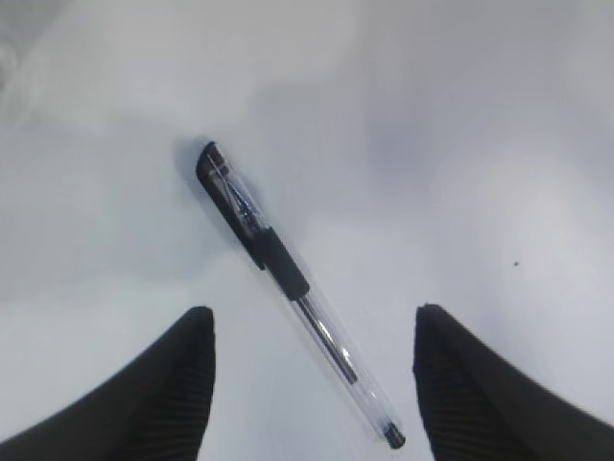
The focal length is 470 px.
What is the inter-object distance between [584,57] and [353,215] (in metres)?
0.12

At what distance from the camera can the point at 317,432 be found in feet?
0.65

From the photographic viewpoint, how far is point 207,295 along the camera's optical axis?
0.18m

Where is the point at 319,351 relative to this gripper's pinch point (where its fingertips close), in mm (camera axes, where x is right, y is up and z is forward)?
(2, -20, 73)

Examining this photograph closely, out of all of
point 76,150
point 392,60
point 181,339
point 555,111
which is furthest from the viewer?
point 555,111

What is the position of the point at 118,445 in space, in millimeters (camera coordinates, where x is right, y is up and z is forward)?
(-26, -31, 64)

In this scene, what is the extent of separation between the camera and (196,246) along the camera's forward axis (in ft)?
0.58

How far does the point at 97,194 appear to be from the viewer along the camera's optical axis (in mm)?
165

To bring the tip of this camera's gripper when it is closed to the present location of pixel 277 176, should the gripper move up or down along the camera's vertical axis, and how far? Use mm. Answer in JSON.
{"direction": "up", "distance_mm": 50}

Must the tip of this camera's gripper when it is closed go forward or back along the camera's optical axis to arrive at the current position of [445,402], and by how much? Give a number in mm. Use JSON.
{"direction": "back", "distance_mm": 22}

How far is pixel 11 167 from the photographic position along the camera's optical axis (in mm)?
157

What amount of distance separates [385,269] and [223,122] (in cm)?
8.8

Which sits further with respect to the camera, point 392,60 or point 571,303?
point 571,303

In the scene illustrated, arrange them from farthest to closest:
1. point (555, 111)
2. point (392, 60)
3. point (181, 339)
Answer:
point (555, 111) → point (392, 60) → point (181, 339)

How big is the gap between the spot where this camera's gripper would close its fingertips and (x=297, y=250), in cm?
7.0

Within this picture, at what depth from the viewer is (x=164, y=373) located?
0.09 m

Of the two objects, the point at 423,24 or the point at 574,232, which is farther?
the point at 574,232

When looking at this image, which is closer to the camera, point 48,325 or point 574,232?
point 48,325

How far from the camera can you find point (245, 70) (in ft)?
0.57

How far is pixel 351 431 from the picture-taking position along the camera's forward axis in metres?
0.20

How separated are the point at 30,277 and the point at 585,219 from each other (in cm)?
23.0

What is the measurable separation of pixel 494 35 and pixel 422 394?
0.498ft

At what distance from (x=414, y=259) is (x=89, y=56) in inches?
5.67

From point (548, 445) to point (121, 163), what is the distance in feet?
0.49

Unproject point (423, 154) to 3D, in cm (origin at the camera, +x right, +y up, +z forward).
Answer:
(4.8, 2.5, 19.4)

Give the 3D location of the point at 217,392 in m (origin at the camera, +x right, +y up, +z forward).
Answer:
(-0.035, -0.069, 0.184)

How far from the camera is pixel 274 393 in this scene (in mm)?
190
